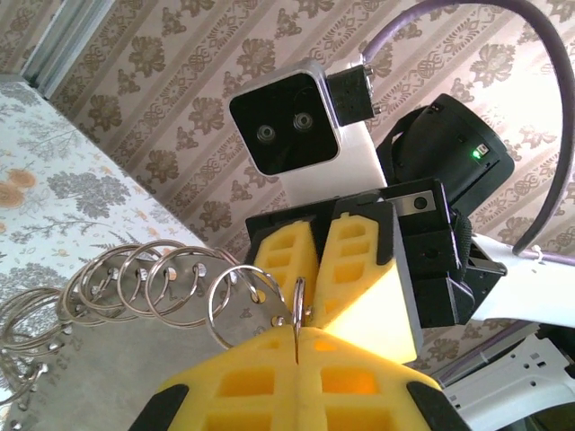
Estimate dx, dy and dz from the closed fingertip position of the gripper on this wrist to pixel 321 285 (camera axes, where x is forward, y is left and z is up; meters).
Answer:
(0.017, -0.008, 0.012)

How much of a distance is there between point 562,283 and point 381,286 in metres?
0.278

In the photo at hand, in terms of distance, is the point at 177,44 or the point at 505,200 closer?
the point at 177,44

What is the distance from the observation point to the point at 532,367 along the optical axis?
0.384 meters

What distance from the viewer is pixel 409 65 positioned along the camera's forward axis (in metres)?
0.579

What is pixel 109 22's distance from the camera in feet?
1.954

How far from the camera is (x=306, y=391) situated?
62 mm

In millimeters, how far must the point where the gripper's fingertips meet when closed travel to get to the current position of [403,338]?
36

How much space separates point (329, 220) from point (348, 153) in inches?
1.26

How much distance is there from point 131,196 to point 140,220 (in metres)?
0.053

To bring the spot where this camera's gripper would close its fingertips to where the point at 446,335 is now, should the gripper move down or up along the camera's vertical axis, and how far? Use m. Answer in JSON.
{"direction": "down", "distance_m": 0.228}

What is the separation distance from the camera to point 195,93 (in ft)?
2.052

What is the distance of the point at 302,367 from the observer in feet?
0.226

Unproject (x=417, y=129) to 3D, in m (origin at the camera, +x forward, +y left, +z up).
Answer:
(0.222, -0.081, 0.055)

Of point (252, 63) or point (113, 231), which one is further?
point (252, 63)

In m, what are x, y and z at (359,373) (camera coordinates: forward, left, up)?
(0.071, -0.014, -0.032)

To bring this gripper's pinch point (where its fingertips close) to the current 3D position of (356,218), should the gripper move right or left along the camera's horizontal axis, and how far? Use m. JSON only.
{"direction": "right", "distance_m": 0.024}

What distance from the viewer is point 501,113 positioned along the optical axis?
59.2 cm

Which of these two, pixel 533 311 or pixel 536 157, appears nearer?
pixel 533 311

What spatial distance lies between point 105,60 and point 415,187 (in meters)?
0.656

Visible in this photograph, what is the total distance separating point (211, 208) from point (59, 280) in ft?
1.132

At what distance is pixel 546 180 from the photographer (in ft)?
2.054

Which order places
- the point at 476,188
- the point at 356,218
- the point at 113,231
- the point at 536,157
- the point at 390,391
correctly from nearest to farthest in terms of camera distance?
the point at 390,391
the point at 356,218
the point at 476,188
the point at 113,231
the point at 536,157

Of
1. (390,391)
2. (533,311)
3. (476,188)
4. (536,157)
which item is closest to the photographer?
(390,391)

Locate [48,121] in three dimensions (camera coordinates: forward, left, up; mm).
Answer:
(546, 382, 149)

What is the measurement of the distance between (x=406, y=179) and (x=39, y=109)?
0.593 meters

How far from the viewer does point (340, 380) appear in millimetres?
72
